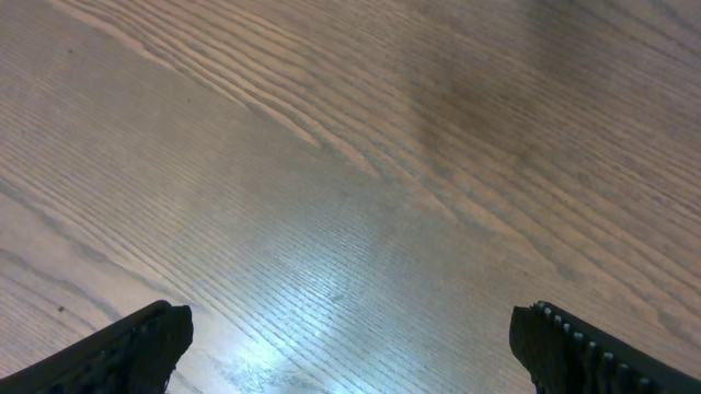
- Tell which is farther away: the spot at pixel column 542, row 273 or the spot at pixel column 193, row 242.
= spot at pixel column 193, row 242
- Tell which is farther away: the spot at pixel column 60, row 37 or the spot at pixel column 431, row 42.
= spot at pixel column 60, row 37
- If I'm looking through this camera, how far away is the spot at pixel column 21, row 289 in inches?
= 14.0
- Measure the spot at pixel column 186, row 374 to the spot at pixel column 193, row 242, straight line. [inches]
= 4.9
- Distance from camera to the spot at pixel column 223, row 78: does it exceed 30 inches? Return a boolean.
= false
